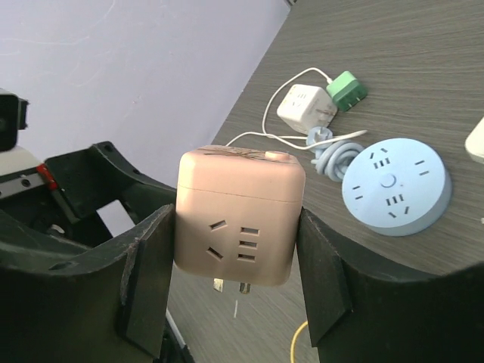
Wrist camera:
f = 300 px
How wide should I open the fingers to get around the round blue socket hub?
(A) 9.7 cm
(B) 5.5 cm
A
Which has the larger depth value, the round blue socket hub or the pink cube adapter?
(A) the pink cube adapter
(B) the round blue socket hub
B
